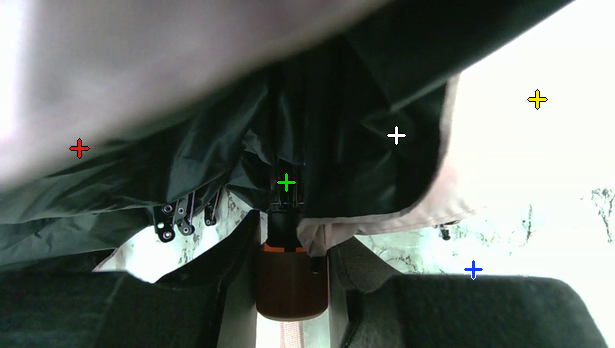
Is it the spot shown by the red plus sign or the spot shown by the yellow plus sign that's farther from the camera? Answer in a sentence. Of the spot shown by the red plus sign and the spot shown by the yellow plus sign, the camera is farther from the spot shown by the yellow plus sign.
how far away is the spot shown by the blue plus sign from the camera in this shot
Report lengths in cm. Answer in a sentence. Seen from the camera, the spot shown by the blue plus sign lies at a depth of 15.4 cm.
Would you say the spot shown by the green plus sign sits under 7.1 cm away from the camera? No
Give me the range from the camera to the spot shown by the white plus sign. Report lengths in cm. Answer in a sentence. Looking through the camera, the spot shown by the white plus sign is about 8.2 cm away.
